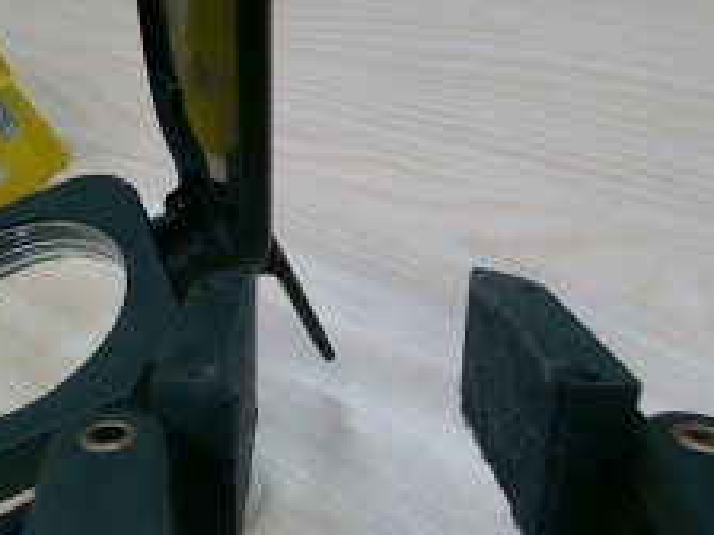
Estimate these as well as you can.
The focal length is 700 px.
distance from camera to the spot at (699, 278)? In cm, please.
23.2 cm.
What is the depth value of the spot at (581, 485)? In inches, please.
3.0 in.
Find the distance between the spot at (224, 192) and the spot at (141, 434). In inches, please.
2.0 in.
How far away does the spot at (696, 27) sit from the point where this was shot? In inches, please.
12.8 in.
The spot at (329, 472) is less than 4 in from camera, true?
No.
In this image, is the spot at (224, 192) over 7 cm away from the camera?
Yes.
